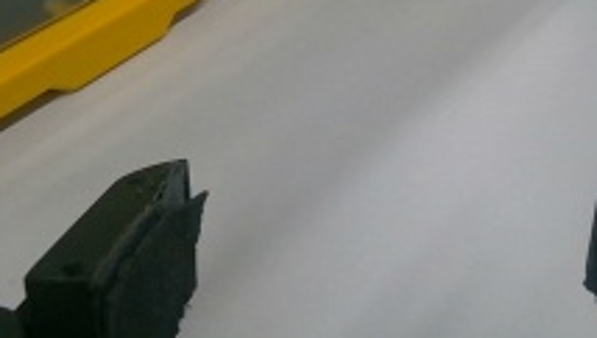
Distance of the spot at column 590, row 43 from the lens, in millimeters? 281
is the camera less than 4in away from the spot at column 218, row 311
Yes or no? No.
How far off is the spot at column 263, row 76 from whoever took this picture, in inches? 10.7
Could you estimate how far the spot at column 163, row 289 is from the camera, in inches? 3.4
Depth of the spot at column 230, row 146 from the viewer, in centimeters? 24.8
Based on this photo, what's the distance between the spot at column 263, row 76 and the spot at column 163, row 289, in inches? 7.6
